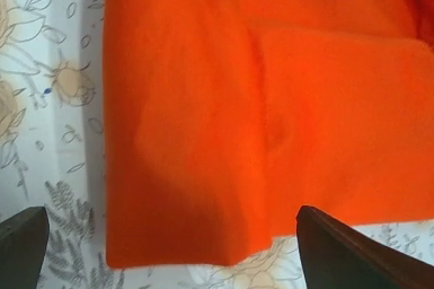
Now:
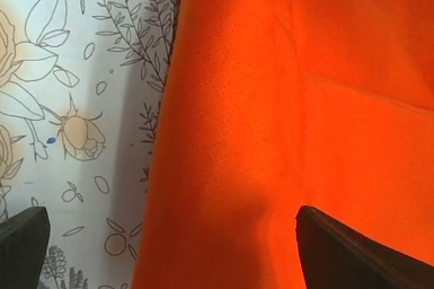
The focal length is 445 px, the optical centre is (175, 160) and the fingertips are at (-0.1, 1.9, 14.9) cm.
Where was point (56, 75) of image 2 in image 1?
[45, 33]
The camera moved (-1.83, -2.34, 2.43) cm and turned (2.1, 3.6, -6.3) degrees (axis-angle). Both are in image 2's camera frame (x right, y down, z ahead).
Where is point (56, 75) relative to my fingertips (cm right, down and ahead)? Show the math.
Match in image 1: (45, 33)
Lens distortion: small
Without the rotation = (45, 33) rotated by (-2.1, -3.6, 6.3) degrees = (30, 33)
Shift in y = 33 - 75 = -42 px
Pixels from centre = 33 - 160 = -127 px
Depth = (focal length × move down - pixels from centre × move ahead) / shift = (445 × (-2.34) - (-127) × 2.43) / (-42) = (-1041.3 - (-308.61)) / (-42) = -732.69 / (-42) = 17.4 cm
Right of the camera = (x - centre x) × depth / focal length = (56 - 175) × 17.4 / 445 = -4.7 cm
Down from the camera = (y - centre y) × depth / focal length = (75 - 160) × 17.4 / 445 = -3.3 cm
Offset = (right, down, depth) - fingertips = (-4.7, -3.3, 17.4) - (-0.1, 1.9, 14.9) = (-4.6, -5.2, 2.5) cm
Between the fingers? no
